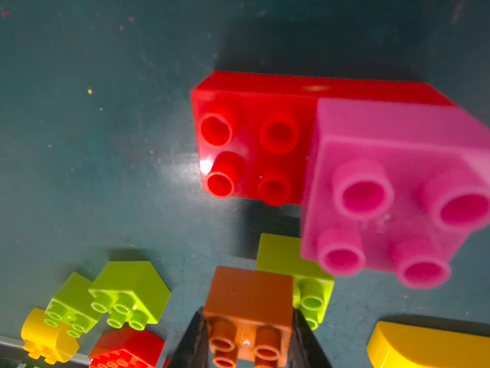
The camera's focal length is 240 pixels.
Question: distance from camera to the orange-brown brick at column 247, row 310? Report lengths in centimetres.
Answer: roughly 8.3 cm

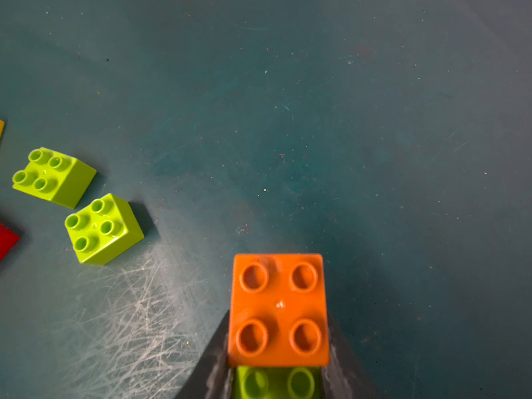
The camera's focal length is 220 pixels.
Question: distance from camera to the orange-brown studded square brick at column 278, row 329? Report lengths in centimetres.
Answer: roughly 6.7 cm

